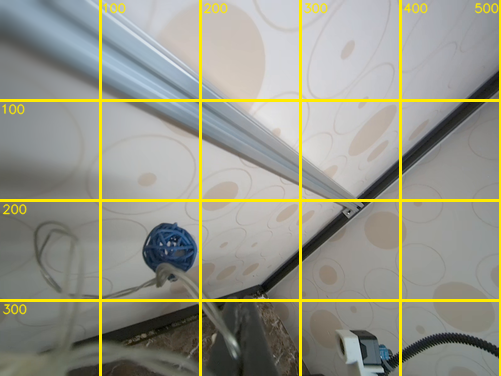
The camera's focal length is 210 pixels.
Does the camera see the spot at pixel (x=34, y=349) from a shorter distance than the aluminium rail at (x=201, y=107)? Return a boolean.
False

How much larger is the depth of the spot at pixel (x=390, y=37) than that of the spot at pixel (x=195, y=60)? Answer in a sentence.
Compared with the spot at pixel (x=195, y=60), the spot at pixel (x=390, y=37) is farther from the lens by 4.0 inches.

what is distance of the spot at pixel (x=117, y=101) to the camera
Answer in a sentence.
The camera depth at the spot at pixel (x=117, y=101) is 5.8 inches.

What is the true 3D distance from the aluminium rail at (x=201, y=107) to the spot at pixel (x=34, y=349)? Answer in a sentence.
The segment joining the aluminium rail at (x=201, y=107) and the spot at pixel (x=34, y=349) has a length of 17.0 inches.

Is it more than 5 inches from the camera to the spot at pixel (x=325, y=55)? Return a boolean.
True

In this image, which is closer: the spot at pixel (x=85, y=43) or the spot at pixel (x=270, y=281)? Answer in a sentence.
Between the spot at pixel (x=85, y=43) and the spot at pixel (x=270, y=281), the one more in the foreground is the spot at pixel (x=85, y=43).

